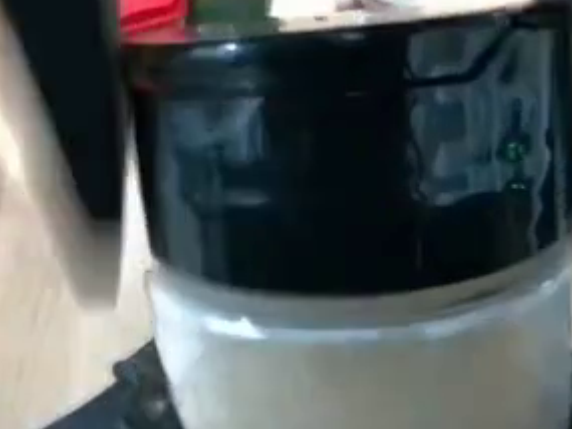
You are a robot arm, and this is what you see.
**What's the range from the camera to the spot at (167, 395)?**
0.069 metres

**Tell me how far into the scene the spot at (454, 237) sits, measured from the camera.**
0.057 metres

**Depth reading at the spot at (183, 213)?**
0.060 metres

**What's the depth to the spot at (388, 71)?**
0.053 metres

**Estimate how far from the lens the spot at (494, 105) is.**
0.055 metres

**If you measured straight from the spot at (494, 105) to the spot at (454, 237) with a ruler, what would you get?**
0.012 metres

